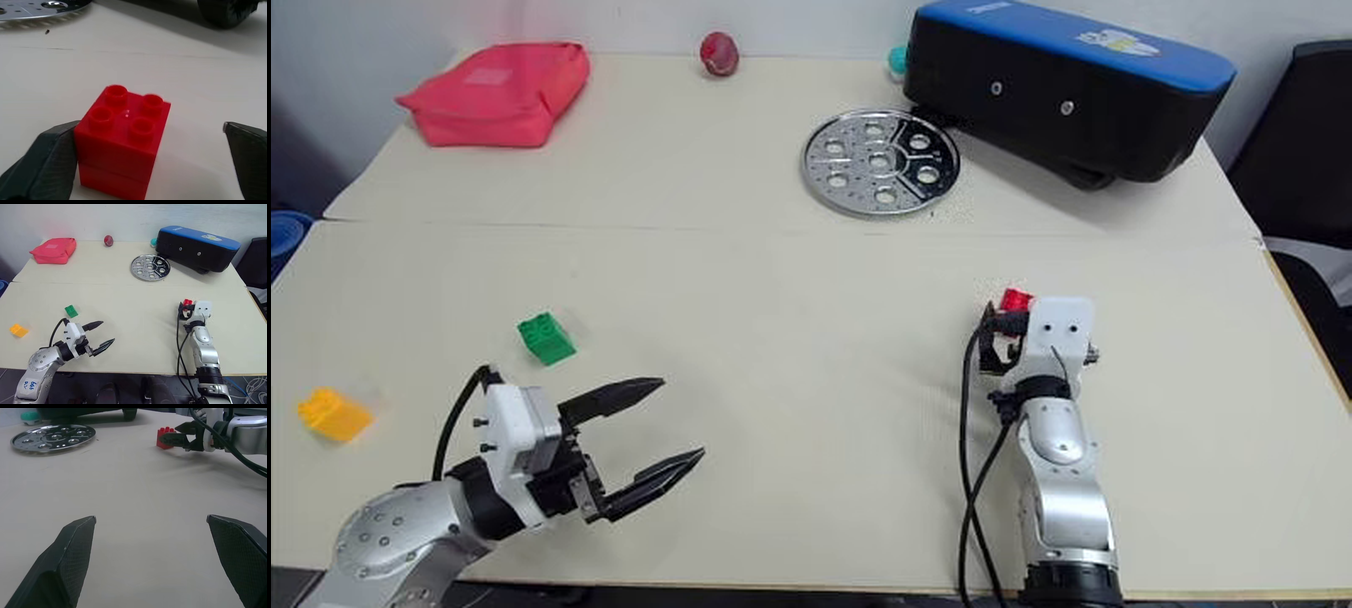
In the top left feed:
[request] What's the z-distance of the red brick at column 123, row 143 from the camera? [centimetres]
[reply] 7.6
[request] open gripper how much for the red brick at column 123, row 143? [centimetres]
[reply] 3.1
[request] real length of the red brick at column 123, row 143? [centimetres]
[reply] 4.7
